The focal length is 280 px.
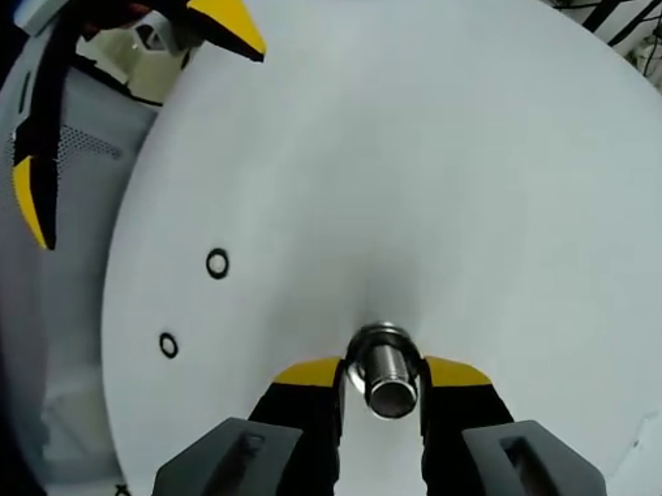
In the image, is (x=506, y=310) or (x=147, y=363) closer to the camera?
(x=506, y=310)

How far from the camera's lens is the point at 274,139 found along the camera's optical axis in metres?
0.166

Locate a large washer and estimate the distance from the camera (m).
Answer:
(209, 271), 0.166 m

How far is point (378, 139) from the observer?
0.517ft

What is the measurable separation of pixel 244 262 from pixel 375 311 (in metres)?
0.083

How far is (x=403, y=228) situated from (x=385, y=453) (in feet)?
0.489

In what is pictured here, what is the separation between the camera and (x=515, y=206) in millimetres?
144

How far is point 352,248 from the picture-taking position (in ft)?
0.509

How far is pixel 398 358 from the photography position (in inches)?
4.20

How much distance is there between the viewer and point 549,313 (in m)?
0.136

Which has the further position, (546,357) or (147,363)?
(147,363)

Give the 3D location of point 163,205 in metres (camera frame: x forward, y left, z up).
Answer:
(0.174, 0.124, 0.030)

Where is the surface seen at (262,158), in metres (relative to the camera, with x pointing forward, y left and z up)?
(0.166, 0.045, 0.056)

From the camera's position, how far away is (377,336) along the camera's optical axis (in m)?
0.129

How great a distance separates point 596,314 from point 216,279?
0.270 meters

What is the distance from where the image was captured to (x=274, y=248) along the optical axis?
16.1cm

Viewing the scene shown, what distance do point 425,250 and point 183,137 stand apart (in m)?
0.190
